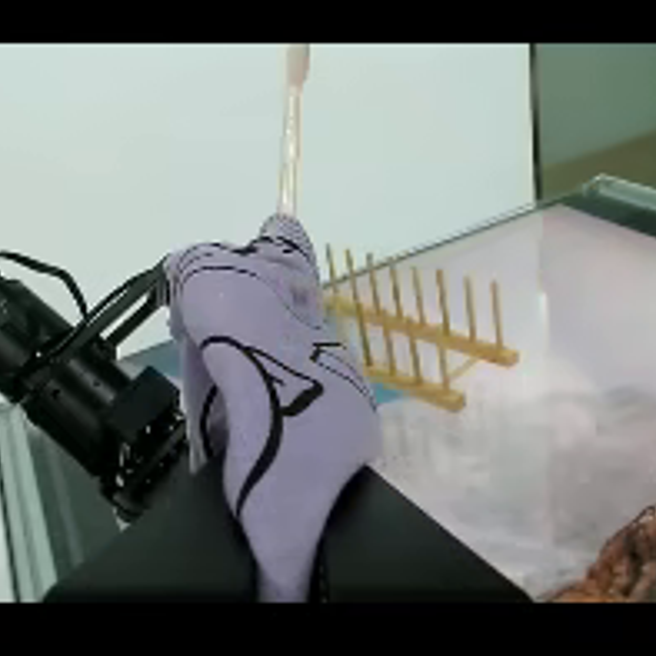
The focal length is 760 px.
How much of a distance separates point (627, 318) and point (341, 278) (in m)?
0.452

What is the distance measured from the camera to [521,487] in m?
0.753

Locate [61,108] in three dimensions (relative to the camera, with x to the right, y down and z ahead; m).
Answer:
(-0.346, -0.285, 0.985)

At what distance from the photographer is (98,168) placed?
3.380ft

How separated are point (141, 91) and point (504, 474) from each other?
0.675 meters

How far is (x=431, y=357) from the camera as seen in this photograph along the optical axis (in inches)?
39.49

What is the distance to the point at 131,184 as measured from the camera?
105.8 cm

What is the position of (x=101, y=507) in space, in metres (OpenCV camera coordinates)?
(-0.249, 0.198, 0.818)

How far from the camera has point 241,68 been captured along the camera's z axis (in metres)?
1.066

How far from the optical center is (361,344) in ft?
3.480

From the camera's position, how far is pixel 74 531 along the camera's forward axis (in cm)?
78.8

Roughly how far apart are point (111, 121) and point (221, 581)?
1007mm

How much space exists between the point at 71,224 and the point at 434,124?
1.942 feet

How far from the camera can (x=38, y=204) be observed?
1014mm

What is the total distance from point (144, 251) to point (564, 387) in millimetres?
604

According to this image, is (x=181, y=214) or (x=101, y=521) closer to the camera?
(x=101, y=521)

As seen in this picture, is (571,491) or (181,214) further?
(181,214)

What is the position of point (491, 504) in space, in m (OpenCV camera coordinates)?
(0.157, 0.170, 0.739)

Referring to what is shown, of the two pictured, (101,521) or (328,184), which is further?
(328,184)

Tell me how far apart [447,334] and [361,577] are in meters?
0.949

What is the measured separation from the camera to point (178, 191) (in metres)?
1.090
